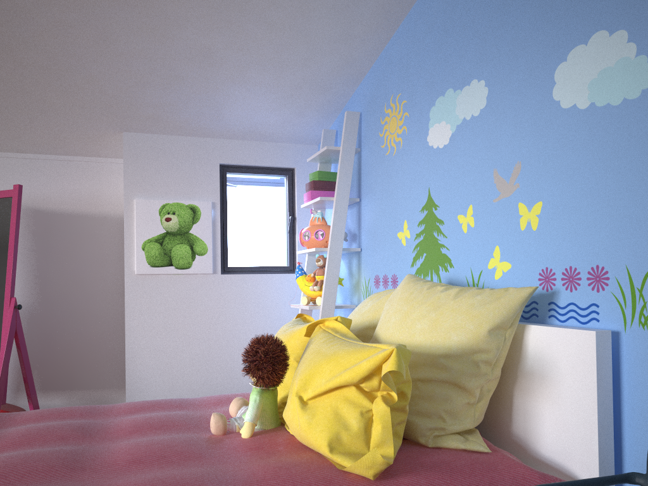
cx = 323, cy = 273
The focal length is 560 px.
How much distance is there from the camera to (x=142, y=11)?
7.69ft

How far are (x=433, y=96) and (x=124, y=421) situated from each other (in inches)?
68.1

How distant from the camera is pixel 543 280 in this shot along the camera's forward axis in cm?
171

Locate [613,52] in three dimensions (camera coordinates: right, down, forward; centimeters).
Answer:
(75, -58, 146)

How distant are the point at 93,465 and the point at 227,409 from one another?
65 cm

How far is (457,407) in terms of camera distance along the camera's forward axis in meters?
1.61

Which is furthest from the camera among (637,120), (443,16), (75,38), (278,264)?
(278,264)

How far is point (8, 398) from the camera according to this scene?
3388 mm

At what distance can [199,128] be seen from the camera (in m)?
3.33

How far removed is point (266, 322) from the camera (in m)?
3.55

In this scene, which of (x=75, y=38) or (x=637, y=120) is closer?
(x=637, y=120)

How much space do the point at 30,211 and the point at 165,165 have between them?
899mm

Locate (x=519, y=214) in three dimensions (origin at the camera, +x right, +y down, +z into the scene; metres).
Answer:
(0.63, -0.19, 1.81)

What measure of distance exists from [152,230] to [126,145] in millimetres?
522

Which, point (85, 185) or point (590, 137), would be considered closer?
point (590, 137)

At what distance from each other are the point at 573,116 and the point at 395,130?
113 centimetres

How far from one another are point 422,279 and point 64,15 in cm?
183

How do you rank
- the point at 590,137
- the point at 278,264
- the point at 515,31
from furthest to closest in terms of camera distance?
1. the point at 278,264
2. the point at 515,31
3. the point at 590,137

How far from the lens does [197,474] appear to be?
140 cm

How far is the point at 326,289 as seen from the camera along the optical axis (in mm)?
2917

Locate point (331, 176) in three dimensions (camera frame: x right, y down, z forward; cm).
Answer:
(4, -55, 317)

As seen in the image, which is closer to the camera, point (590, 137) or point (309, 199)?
point (590, 137)

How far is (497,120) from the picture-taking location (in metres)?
1.91
